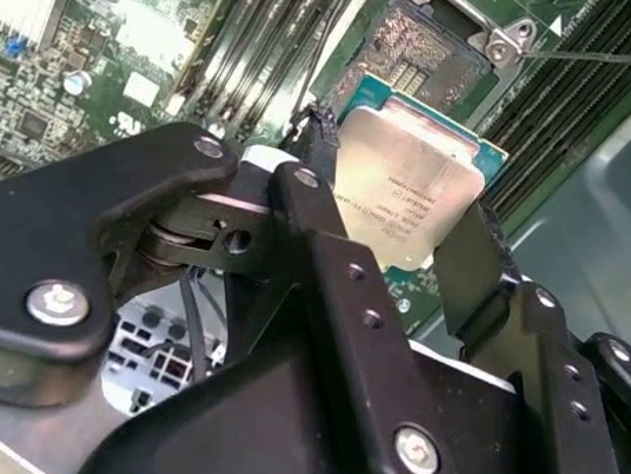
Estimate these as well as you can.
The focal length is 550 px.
Looking at this photo, what's the depth of the spot at pixel (42, 180)? Answer: I'd estimate 0.079 m.
The spot at pixel (512, 185) closer than the spot at pixel (333, 260)? Answer: no
Please report the distance between the lens and the spot at pixel (399, 109). Answer: 0.141 m from the camera.
